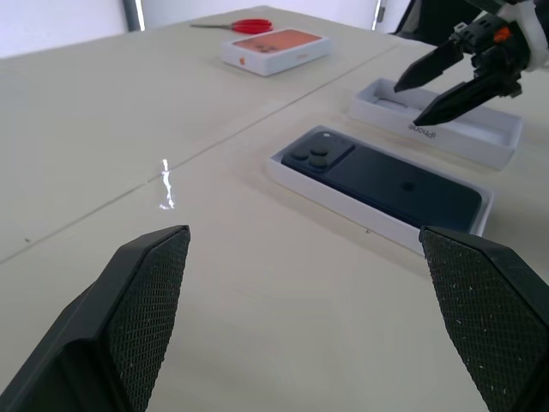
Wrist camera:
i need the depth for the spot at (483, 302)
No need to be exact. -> 3 in
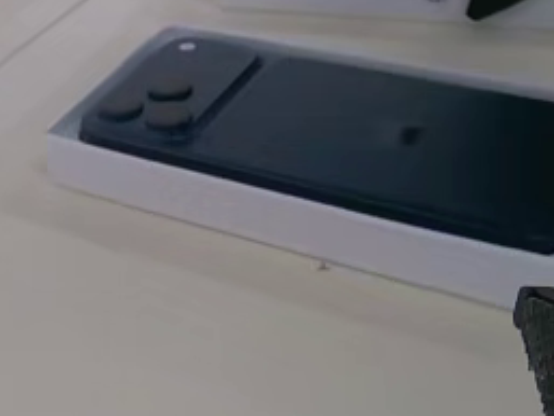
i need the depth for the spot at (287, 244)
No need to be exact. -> 10 in
